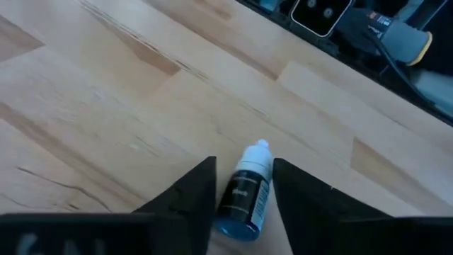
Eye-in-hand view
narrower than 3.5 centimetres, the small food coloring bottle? yes
